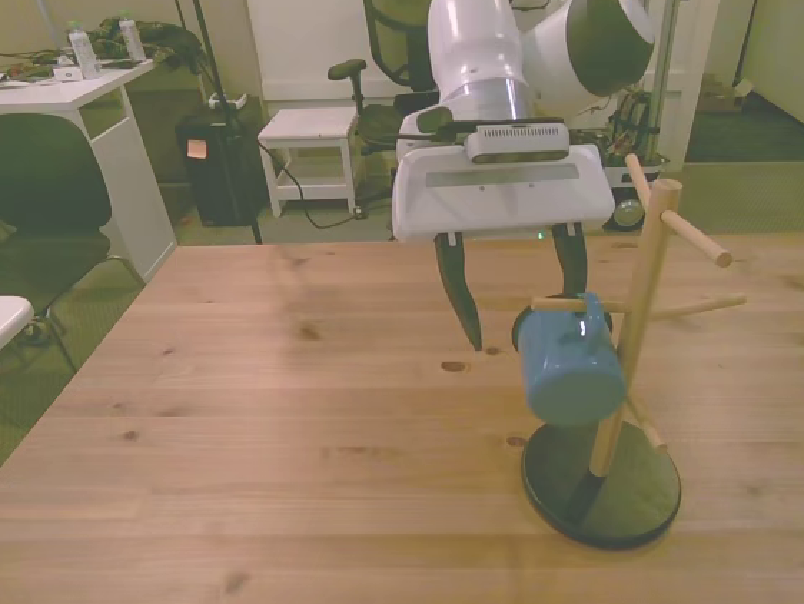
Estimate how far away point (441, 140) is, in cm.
48.8
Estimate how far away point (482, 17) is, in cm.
51.0
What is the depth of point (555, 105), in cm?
56.4
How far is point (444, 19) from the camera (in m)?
0.523
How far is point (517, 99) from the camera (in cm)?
49.6
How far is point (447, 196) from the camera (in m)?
0.485
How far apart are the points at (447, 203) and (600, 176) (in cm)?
14.7
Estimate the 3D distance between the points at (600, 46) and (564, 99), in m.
0.064
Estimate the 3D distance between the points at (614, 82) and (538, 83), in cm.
7.1
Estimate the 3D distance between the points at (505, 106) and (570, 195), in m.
0.097
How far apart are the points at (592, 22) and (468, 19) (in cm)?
11.0
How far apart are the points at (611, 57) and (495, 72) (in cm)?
10.7
